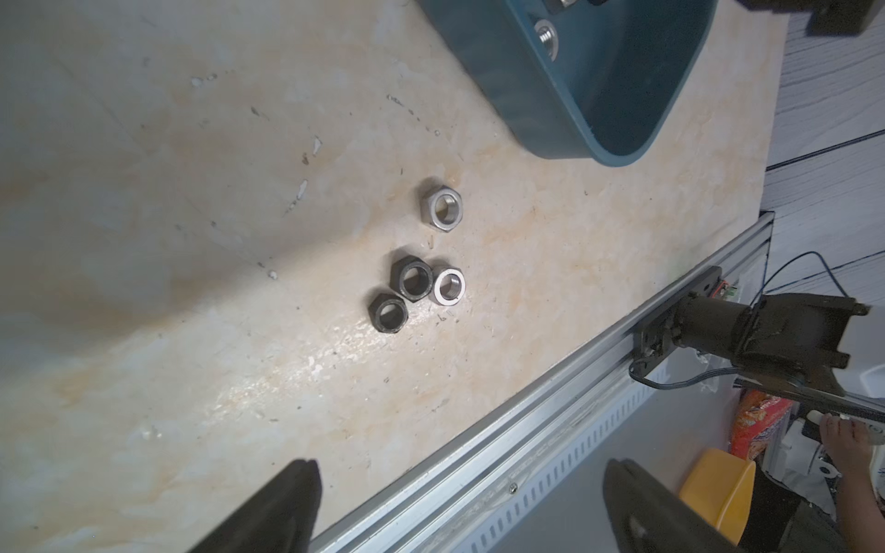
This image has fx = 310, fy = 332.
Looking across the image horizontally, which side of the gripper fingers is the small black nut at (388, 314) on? left
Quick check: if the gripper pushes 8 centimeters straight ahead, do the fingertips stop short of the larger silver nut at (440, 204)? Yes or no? Yes
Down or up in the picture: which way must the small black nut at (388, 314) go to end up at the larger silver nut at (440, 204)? up
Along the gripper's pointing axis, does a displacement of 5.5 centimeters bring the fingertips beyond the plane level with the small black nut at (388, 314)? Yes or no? No
